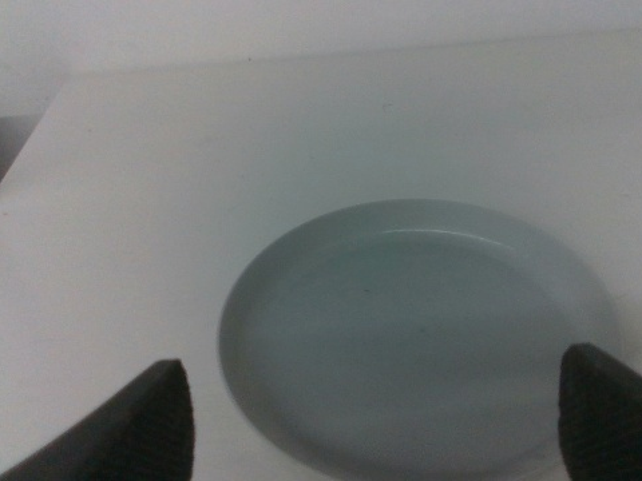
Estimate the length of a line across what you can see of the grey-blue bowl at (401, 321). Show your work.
Actual span ~ 19.3 cm
Edges: (220, 340), (618, 340)
Span in pixels = 618 - 220 = 398 px
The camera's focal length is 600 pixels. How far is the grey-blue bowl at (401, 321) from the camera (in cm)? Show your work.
Depth = focal length * actual span / span in pixels = 600 * 19.3 / 398 = 29.1 cm
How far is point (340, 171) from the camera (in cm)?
43.5
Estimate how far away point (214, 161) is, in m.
0.454
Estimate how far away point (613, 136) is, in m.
0.458
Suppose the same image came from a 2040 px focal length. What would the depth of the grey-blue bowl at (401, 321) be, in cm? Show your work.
Depth = focal length * actual span / span in pixels = 2040 * 19.3 / 398 = 98.9 cm
